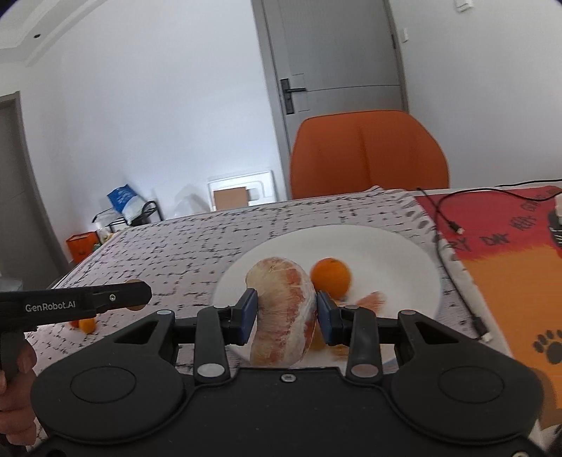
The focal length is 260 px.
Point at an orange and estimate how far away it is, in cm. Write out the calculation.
Pixel: (330, 275)
Opposite edges: (312, 268), (350, 286)
Size in pixels = sqrt((350 - 312)^2 + (286 - 268)^2) = 42 px
Actual size: about 3.9 cm
Distance from the camera = focal length * actual size / size in pixels = 260 * 3.9 / 42 = 24.1 cm
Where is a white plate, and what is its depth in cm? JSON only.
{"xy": [385, 262], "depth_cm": 25.8}
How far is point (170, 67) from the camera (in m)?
1.420
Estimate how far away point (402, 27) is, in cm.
111.6
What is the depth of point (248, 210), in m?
0.516
